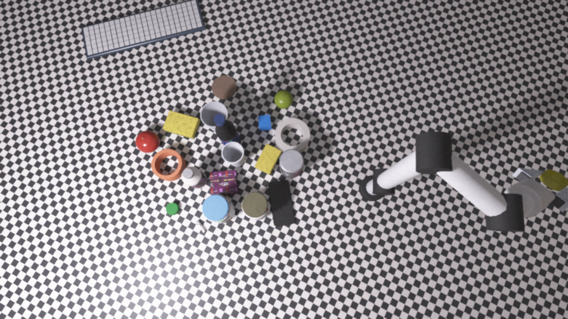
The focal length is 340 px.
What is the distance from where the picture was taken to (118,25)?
123.4cm

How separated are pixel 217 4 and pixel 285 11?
25.5cm

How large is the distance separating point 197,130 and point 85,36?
546 mm

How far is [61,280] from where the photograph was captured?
105.9cm

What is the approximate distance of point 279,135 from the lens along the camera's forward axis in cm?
110.7

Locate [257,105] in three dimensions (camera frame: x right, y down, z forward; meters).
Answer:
(-0.093, -0.188, 1.181)

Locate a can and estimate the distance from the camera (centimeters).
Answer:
(291, 163), 102.3 centimeters

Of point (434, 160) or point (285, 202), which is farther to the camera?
point (285, 202)

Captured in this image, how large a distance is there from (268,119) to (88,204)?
0.648m

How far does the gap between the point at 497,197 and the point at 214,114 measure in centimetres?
83.7

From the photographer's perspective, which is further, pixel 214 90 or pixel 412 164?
pixel 214 90

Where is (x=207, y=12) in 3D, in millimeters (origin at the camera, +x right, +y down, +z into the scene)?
(-283, -546, 1263)

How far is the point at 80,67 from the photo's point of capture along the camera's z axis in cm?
121.7

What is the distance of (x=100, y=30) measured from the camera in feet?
4.033

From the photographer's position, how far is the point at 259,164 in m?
1.104

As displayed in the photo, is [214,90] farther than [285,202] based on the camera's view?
Yes

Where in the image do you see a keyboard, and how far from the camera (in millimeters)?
(142, 28), 1233 millimeters

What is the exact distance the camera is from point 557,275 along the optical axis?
105.4cm

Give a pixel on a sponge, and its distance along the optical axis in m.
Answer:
(268, 159), 1.108 m

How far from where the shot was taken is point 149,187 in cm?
112.1

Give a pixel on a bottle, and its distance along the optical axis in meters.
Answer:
[225,130], 0.981 meters
